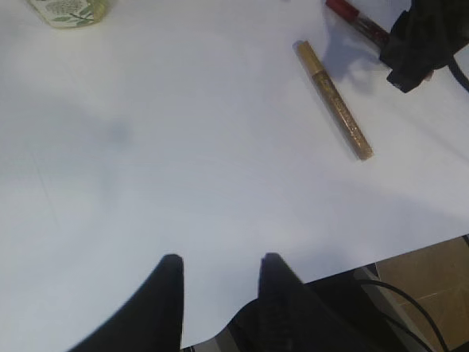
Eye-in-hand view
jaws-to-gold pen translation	0.098 metres right, 0.027 metres up, 0.285 metres forward.
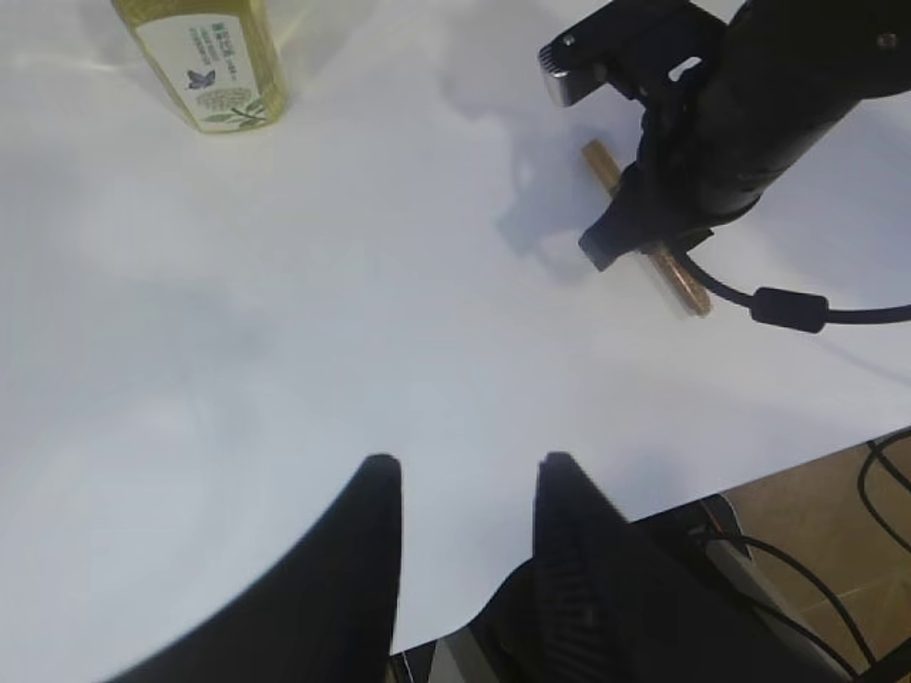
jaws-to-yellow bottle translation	0.119 metres left, 0.072 metres up, 0.250 metres forward.
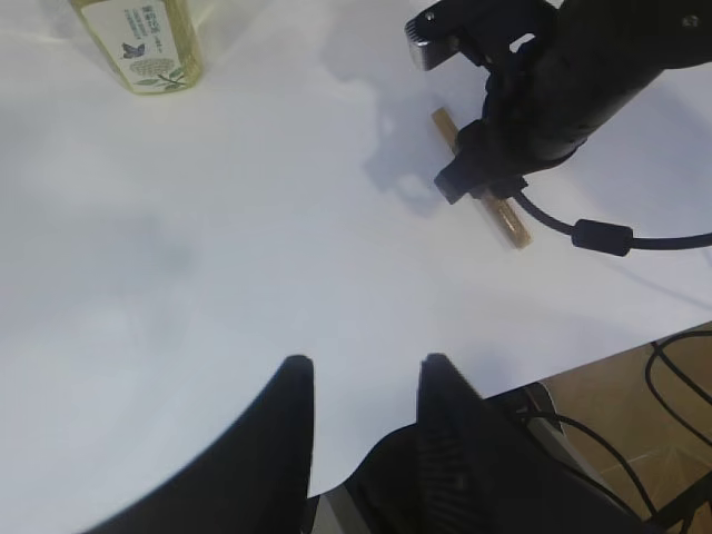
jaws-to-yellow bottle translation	0.132 metres left, 0.072 metres up, 0.258 metres forward.
